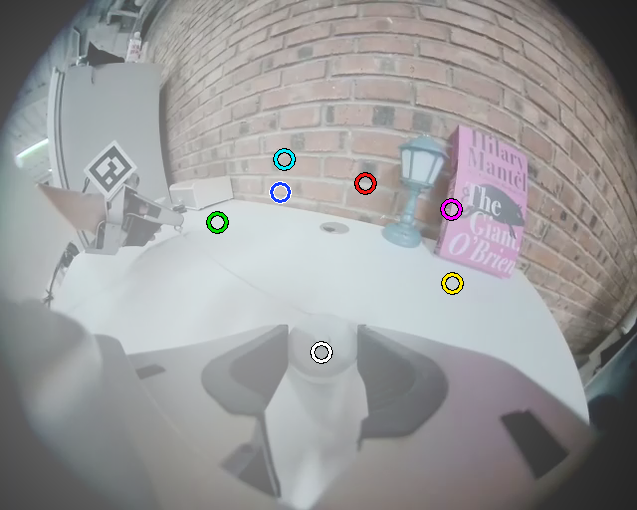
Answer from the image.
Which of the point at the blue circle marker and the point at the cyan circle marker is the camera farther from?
The point at the blue circle marker sits farther back.
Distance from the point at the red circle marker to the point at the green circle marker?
That's roughly 35.0 cm.
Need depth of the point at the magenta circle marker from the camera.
The depth is 19.1 cm.
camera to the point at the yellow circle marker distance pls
That's 17.0 cm.
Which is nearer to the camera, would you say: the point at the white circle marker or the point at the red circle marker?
Pretty sure it's the point at the white circle marker.
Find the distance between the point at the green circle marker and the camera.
Maybe 30.5 cm.
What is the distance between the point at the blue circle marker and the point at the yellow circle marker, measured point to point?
43.9 cm
